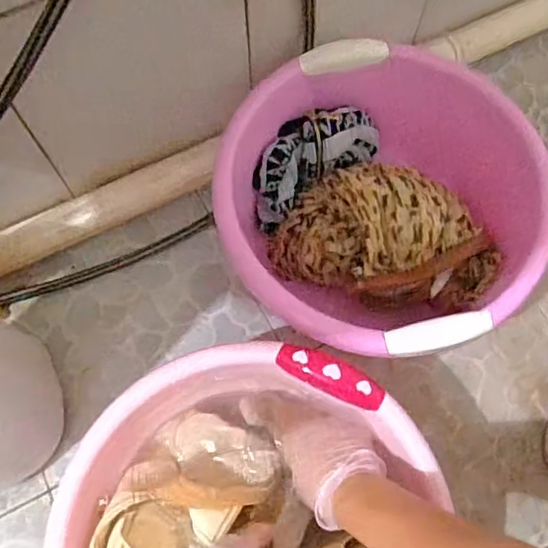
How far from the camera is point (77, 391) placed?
0.65 metres

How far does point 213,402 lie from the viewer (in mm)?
567

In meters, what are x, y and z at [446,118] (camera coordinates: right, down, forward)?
(0.189, -0.170, 0.624)

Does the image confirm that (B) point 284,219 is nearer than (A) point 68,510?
No

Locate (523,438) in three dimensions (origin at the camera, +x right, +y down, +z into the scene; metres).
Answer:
(0.273, 0.180, 0.625)

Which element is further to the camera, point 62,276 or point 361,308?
point 62,276

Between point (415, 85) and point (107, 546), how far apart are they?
55.1 centimetres

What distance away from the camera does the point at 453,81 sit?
1.973 feet

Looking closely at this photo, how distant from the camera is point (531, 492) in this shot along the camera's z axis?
609 mm

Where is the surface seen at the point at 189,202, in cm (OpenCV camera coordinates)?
(-10.6, -9.0, 71.1)

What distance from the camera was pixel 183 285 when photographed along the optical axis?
27.37 inches

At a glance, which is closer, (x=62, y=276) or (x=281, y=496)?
(x=281, y=496)

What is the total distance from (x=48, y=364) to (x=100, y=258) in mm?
142

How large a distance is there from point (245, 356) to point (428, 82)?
357 millimetres

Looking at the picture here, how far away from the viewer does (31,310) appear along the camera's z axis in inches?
27.01

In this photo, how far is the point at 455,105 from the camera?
611 millimetres

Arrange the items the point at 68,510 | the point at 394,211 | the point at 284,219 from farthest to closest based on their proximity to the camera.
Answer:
the point at 284,219, the point at 394,211, the point at 68,510

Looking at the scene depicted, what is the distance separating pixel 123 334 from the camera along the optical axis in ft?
2.22

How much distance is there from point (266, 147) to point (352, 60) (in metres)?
0.13

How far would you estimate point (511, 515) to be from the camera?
23.62 inches

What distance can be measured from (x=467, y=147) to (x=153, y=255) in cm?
39.1

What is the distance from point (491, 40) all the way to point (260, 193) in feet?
1.36

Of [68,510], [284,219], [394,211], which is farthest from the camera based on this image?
[284,219]
